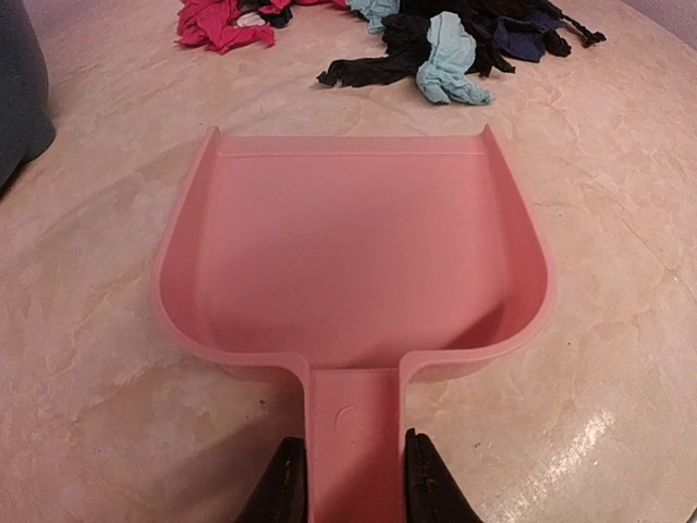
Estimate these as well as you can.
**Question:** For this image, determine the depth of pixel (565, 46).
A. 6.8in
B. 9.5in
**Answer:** B

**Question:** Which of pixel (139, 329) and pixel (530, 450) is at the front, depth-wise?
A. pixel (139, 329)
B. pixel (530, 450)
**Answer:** B

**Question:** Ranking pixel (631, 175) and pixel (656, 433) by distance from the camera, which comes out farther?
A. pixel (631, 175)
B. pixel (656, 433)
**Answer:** A

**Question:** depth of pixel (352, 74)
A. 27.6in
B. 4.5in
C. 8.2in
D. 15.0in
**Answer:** C

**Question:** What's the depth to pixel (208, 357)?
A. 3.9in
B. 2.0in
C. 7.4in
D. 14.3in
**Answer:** A

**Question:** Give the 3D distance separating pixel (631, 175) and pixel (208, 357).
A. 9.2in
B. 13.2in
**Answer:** A

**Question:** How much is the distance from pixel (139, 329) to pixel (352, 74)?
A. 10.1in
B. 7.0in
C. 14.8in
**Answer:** B

